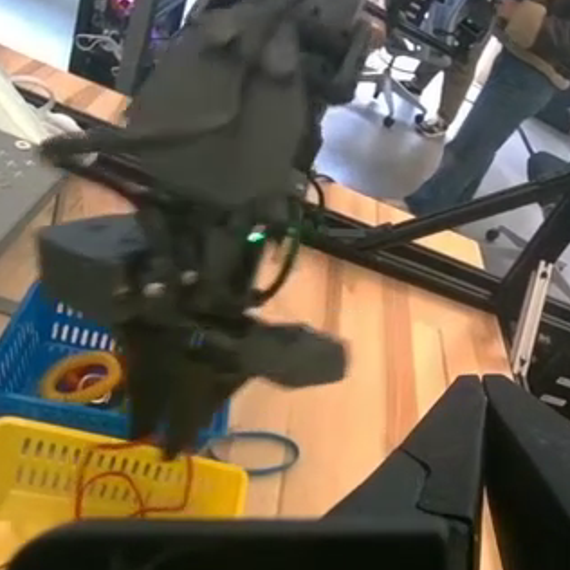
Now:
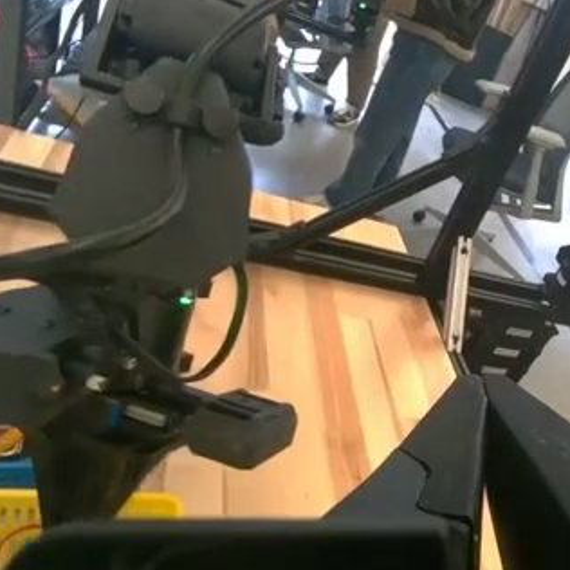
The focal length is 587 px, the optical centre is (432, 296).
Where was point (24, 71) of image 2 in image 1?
[147, 50]
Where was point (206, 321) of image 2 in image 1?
[286, 307]
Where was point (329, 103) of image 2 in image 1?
[420, 113]
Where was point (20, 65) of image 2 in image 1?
[145, 44]
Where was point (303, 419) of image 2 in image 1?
[366, 416]
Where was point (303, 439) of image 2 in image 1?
[364, 435]
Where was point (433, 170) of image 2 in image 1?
[523, 192]
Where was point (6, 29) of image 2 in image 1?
[138, 10]
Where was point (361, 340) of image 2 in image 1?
[430, 348]
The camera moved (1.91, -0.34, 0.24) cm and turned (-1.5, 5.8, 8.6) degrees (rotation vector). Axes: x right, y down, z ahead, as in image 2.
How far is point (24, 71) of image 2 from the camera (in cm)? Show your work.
Same point in image 1: (147, 50)
Lens distortion: too large to triangulate
Estimated depth ≈ 177.9 cm
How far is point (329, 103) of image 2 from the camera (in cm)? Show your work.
Same point in image 1: (420, 113)
Lens distortion: small
With the camera's turn undone = (420, 113) rotated by (1.5, -5.8, -8.6) degrees = (331, 103)
Parallax in x = 331 - 329 = 2 px, too small to triangulate
Estimated depth ≈ 355.5 cm
